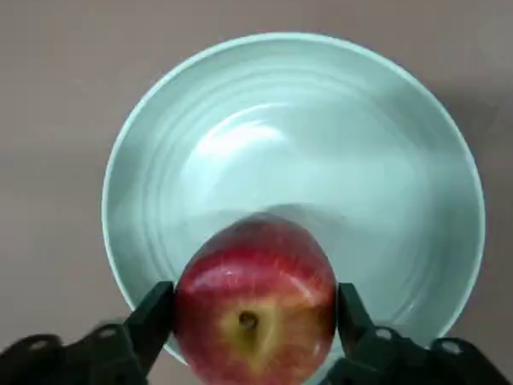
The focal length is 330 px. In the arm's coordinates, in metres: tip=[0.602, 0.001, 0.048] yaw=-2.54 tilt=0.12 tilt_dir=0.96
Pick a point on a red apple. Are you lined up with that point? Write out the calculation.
Red apple: at (254, 312)
Where the gripper would land: (257, 292)
Offset right in the picture ≈ 0.005 m
Offset up in the picture ≈ 0.007 m (measured in the arm's xy plane; from this camera angle, the point appears below the landing spot)
Picture right, in the arm's axes = (cos(yaw), sin(yaw)) = (cos(-2.54), sin(-2.54)) = (-0.824, -0.566)
Picture up, in the arm's axes = (-sin(yaw), cos(yaw)) = (0.566, -0.824)
Move = offset right * picture right + offset up * picture up = 0.005 * (-0.824, -0.566) + 0.007 * (0.566, -0.824) = (0.000, -0.009) m
New position = tip + move = (0.602, 0.001) + (0.000, -0.009) = (0.602, -0.008) m
Distance to move = sqrt(0.000^2 + (-0.009)^2) = 0.009 m
Lined up (within 0.02 m)? 0.009 < 0.02, so yes
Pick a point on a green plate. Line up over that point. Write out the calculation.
Green plate: at (290, 146)
Where the gripper would land: (257, 292)
Offset right in the picture ≈ 0.012 m
Offset up in the picture ≈ 0.066 m
Picture right, in the arm's axes = (cos(yaw), sin(yaw)) = (cos(-2.54), sin(-2.54)) = (-0.824, -0.566)
Picture up, in the arm's axes = (-sin(yaw), cos(yaw)) = (0.566, -0.824)
Move = offset right * picture right + offset up * picture up = 0.012 * (-0.824, -0.566) + 0.066 * (0.566, -0.824) = (0.027, -0.061) m
New position = tip + move = (0.602, 0.001) + (0.027, -0.061) = (0.629, -0.060) m
Distance to move = sqrt(0.027^2 + (-0.061)^2) = 0.067 m
Lined up already (within 0.02 m)? 0.067 >= 0.02, so no
